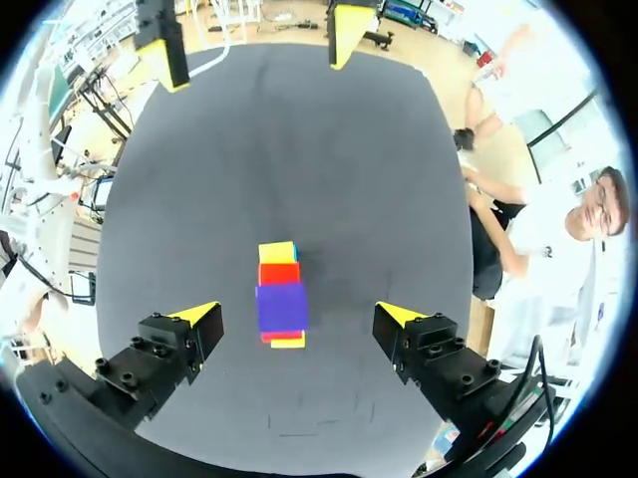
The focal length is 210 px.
Need to know if the point at x=478, y=241 is further from the camera than the point at x=226, y=259. yes
does the point at x=360, y=210 exceed 19 centimetres in distance from the camera yes
What is the distance between the camera and the point at x=225, y=188? [cm] Roughly is fine. Just the number. 28
What's the camera's distance to the point at x=401, y=398? [cm] Roughly is fine. Just the number. 23
Along the viewing direction, how far away is the point at x=271, y=176? [cm] Roughly is fine. Just the number. 29
Please determine how far apart the point at x=360, y=210 and the point at x=271, y=176 are. [cm] Roughly is fine. Just the number. 13
Measure the straight-line distance from the point at x=225, y=188 to the point at x=478, y=241. [cm] Roughly is fine. Just the number. 64
